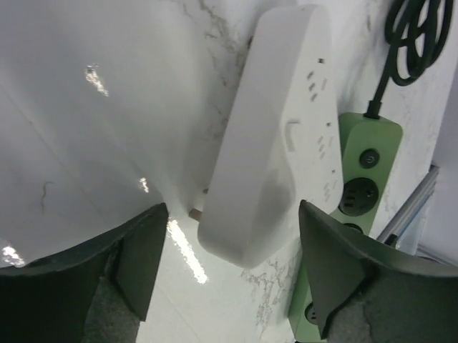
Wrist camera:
Suppose the green socket strip seen at (369, 141) is pushed on its left side, camera view. Does it slide toward the white plug seen at (279, 158)? -> no
If I push the green socket strip seen at (369, 141) from its left side, will it move toward the centre or away from the centre of the photo? -> away from the centre
In a depth image where larger numbers mean farther from the camera, which would have the smaller value, the white plug seen at (279, 158) or the green socket strip seen at (369, 141)? -> the white plug
In a camera frame with z pointing forward, is the z-offset from the white plug seen at (279, 158) to the green socket strip seen at (369, 141) negative or positive? -> positive
